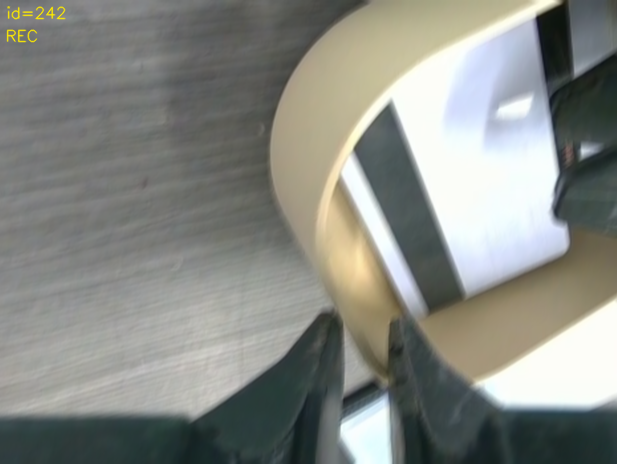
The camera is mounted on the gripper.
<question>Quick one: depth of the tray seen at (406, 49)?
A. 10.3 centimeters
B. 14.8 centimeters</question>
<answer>A. 10.3 centimeters</answer>
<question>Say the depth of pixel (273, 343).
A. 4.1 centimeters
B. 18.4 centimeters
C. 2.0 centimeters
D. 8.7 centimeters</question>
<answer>B. 18.4 centimeters</answer>
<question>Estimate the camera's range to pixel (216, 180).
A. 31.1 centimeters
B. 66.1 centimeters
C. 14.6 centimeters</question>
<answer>C. 14.6 centimeters</answer>
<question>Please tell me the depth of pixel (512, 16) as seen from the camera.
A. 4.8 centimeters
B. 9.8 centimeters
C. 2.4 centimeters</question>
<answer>B. 9.8 centimeters</answer>
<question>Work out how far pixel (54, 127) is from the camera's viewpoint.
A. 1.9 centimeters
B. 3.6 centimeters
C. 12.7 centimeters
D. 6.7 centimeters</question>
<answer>C. 12.7 centimeters</answer>
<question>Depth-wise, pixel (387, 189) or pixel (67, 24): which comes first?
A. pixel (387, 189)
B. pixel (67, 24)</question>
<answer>B. pixel (67, 24)</answer>
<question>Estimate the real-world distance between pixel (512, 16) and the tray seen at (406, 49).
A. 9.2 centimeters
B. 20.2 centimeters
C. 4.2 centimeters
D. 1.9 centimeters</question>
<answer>D. 1.9 centimeters</answer>
